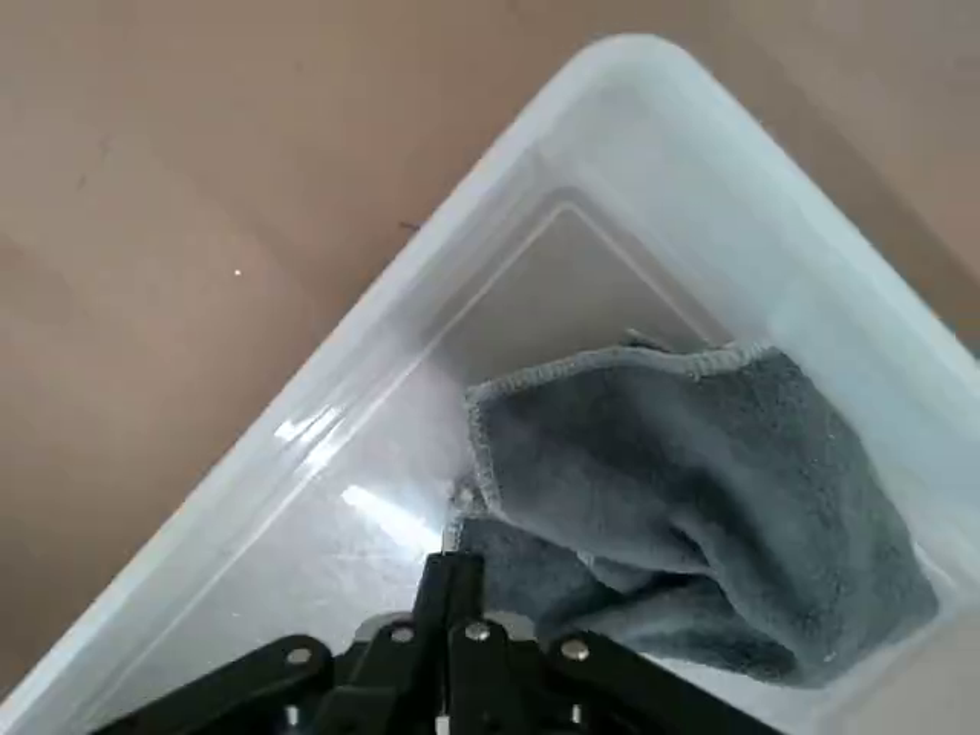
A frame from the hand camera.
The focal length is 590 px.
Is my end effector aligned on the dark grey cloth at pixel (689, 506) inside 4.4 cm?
No.
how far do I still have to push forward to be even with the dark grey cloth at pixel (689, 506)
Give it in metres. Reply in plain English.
The approach-axis offset between the TCP and the dark grey cloth at pixel (689, 506) is 0.025 m.
